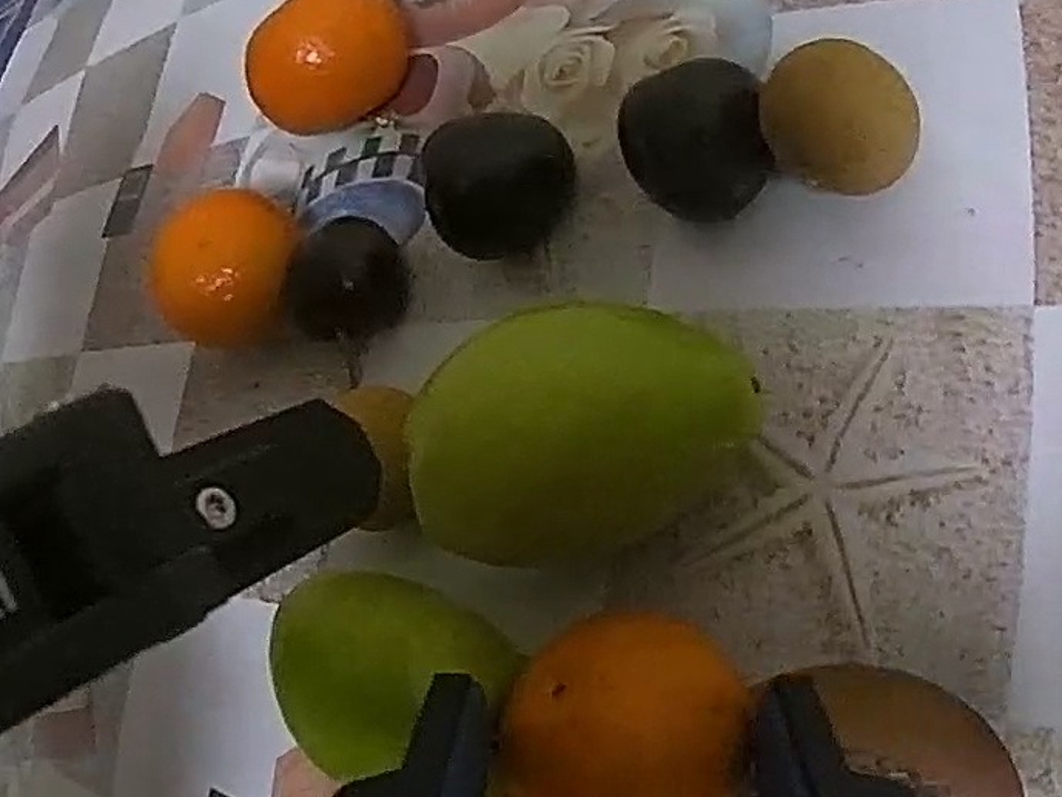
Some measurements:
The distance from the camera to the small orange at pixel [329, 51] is 7.5 inches.
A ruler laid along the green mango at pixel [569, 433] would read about 2.1 inches.
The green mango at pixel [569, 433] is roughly 1.4 inches across.
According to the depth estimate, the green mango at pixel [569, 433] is 5.1 inches from the camera.
